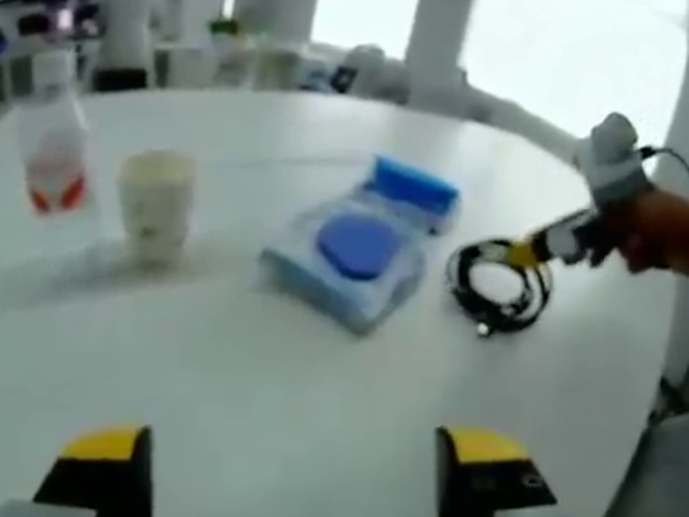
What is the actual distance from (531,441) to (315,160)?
47.2 centimetres

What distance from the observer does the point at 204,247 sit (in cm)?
30.2

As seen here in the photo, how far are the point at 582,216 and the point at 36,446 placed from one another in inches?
17.54

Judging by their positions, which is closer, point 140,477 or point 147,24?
point 140,477

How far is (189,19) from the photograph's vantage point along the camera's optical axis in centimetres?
397.9

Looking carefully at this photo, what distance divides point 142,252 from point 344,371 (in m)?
0.181

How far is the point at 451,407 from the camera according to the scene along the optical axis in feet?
0.752

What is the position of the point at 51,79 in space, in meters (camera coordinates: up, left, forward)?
(0.122, 0.180, 0.153)

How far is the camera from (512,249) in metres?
0.345

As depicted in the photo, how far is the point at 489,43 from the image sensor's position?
2.284 meters

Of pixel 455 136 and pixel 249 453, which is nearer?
pixel 249 453

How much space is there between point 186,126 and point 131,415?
0.554 metres

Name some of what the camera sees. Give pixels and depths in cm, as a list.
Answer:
- cup (153, 201): 23.1 cm
- bottle (53, 155): 17.1 cm

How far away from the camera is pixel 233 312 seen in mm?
249

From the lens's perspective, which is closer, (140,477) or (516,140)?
(140,477)

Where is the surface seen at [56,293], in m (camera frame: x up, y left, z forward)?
(-0.023, 0.214, 0.208)

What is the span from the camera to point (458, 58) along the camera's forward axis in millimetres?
2492

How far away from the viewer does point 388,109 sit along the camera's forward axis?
118.0cm
